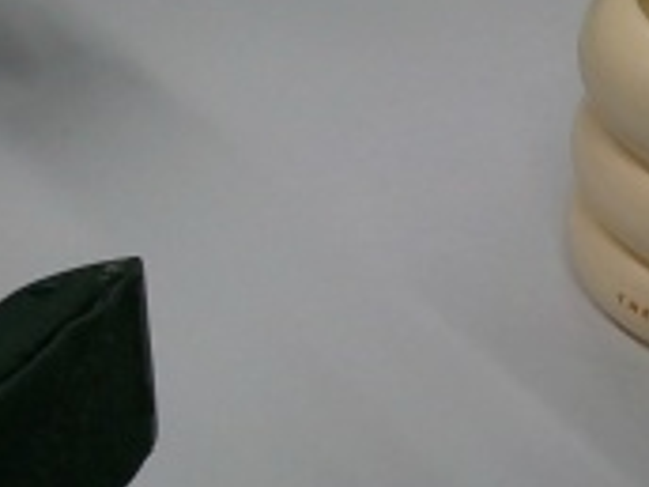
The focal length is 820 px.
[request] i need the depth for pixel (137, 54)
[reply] I'd say 40.7 cm.
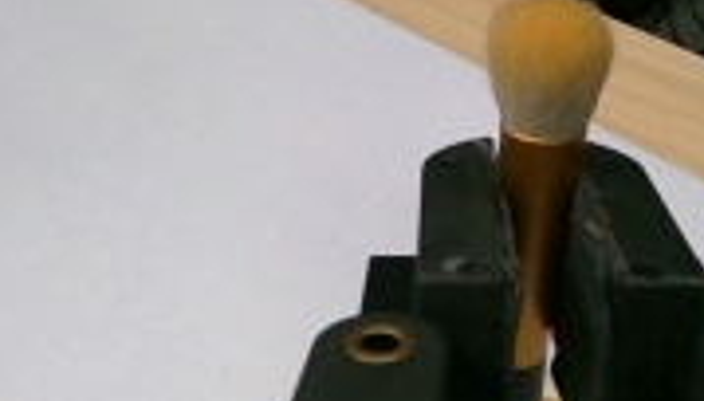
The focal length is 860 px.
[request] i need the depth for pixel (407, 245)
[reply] I'd say 33.3 cm.
